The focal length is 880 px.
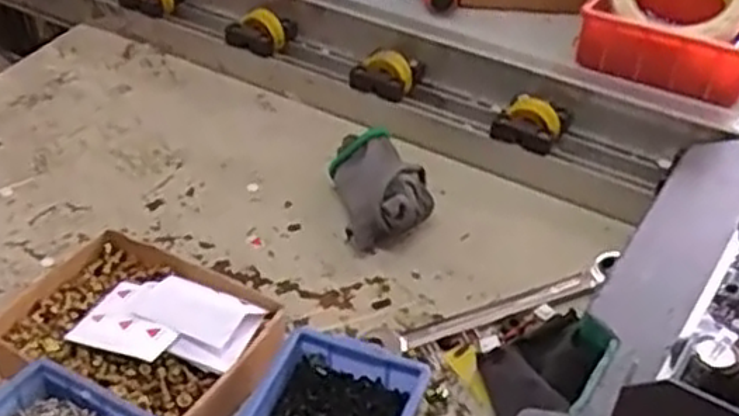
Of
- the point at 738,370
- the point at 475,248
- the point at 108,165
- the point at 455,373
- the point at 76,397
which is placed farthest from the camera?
the point at 108,165

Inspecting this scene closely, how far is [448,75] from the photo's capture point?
0.859 metres

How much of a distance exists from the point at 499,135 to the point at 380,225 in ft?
0.494

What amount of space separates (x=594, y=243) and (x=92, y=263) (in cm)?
39.8

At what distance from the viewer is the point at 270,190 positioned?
2.585 ft

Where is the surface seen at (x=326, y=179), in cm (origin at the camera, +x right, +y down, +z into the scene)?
(-3.9, -2.5, 79.3)

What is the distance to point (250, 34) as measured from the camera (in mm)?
892

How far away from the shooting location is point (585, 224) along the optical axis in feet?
2.435

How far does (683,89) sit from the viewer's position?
0.765 metres

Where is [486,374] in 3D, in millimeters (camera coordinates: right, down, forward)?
(81, 116, 618)

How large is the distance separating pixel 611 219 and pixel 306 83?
1.063ft

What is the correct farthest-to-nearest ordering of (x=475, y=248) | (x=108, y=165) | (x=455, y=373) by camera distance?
(x=108, y=165) > (x=475, y=248) > (x=455, y=373)

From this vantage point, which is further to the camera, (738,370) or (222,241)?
(222,241)

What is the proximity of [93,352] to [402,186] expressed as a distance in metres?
0.272

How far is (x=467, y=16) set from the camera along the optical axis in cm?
87.8

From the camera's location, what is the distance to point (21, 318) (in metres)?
0.620

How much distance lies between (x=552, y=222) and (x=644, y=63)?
5.99 inches

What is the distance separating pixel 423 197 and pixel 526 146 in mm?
119

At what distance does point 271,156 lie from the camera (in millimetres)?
834

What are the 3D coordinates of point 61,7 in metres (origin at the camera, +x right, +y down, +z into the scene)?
(-0.375, -0.243, 1.061)

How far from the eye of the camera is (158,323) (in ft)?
1.973

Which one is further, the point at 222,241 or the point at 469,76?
the point at 469,76
